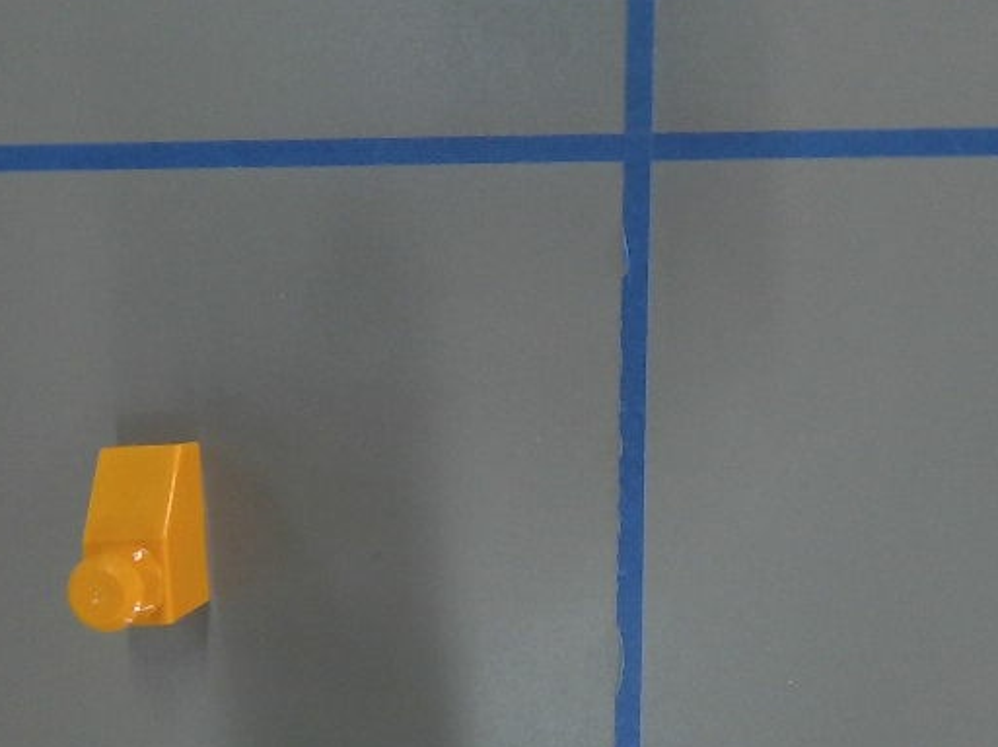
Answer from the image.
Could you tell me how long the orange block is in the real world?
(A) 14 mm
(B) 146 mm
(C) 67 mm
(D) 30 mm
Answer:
(C) 67 mm
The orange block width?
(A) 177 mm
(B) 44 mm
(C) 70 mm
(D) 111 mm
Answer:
(B) 44 mm
